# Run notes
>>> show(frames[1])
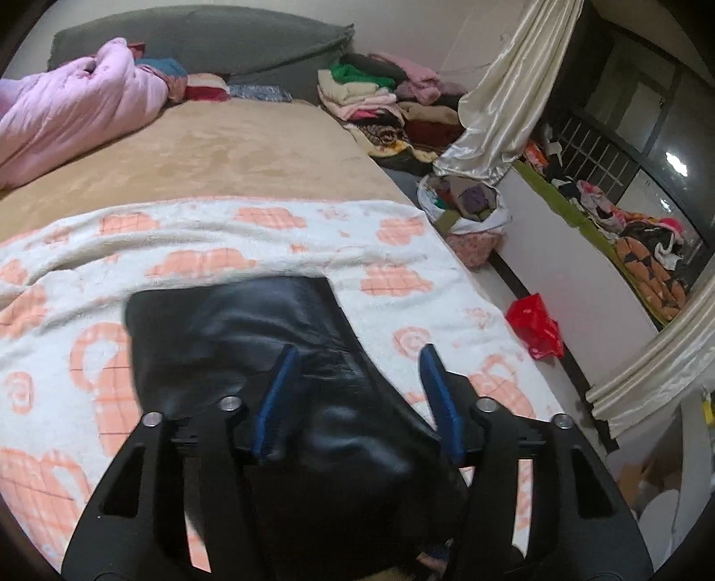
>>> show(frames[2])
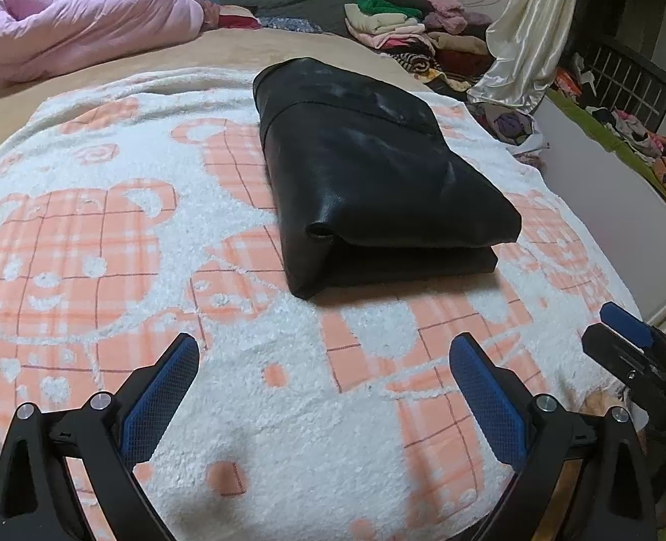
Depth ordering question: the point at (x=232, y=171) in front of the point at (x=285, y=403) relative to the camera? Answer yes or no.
No.
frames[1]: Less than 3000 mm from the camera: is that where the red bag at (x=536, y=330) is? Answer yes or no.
Yes.
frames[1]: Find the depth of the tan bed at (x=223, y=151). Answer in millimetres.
I'd say 637 mm.
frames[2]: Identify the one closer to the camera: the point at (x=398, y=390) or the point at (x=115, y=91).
The point at (x=398, y=390), I think.
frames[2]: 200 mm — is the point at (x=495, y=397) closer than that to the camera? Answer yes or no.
Yes.
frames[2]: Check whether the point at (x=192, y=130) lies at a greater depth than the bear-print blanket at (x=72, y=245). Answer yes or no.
Yes.
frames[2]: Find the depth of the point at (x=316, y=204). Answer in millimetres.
I'd say 200 mm.
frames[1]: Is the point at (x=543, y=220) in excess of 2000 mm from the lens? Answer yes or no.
No.
